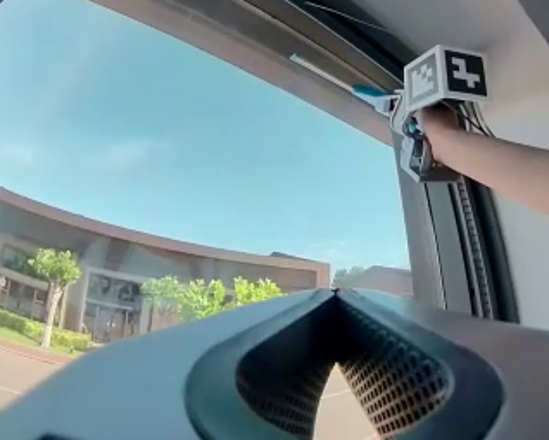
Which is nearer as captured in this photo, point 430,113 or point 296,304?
point 296,304

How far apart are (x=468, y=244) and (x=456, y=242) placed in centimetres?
2.3

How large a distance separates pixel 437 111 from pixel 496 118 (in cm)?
29.0

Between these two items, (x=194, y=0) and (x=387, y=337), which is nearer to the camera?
(x=387, y=337)

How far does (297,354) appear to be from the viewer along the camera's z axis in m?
0.09

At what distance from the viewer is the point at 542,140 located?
0.30m

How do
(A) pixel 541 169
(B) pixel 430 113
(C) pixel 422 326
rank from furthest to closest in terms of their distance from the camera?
(B) pixel 430 113 → (A) pixel 541 169 → (C) pixel 422 326

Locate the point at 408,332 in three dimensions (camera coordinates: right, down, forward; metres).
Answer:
(0.039, 0.036, 0.072)

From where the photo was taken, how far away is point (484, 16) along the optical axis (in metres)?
0.35

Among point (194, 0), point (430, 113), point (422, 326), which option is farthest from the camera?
point (194, 0)

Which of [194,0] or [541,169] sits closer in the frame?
[541,169]

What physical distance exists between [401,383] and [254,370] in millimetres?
46

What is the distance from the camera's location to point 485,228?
0.38 meters

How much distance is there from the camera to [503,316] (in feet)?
1.11

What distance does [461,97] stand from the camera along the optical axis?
0.636 ft

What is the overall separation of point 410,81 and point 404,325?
268 mm

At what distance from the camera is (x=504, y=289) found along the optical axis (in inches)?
13.58

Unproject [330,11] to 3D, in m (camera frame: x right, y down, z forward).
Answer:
(0.083, -0.355, 0.347)

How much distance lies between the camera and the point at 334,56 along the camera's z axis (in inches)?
17.44

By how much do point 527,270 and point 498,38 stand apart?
515 mm

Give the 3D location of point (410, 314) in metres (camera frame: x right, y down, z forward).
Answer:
(0.045, 0.035, 0.082)

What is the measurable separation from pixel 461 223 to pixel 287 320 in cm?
45.1

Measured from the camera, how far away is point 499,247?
360 millimetres
